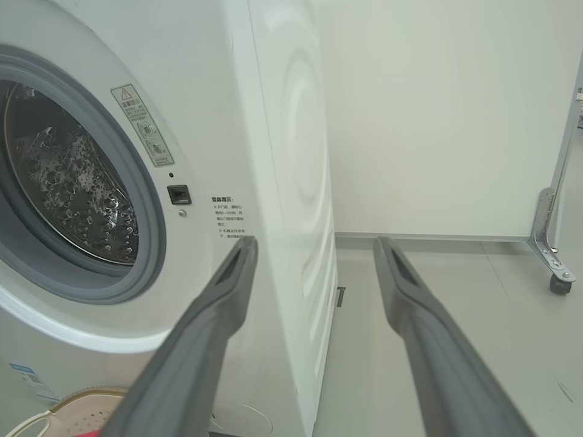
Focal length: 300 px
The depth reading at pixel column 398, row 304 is 9 centimeters.
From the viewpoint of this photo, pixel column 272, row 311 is 35 centimeters away.
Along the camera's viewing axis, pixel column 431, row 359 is 6 centimeters out.
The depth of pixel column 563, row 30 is 67 centimeters.
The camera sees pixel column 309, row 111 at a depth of 51 centimeters.
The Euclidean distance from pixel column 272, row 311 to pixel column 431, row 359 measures 30 centimeters.
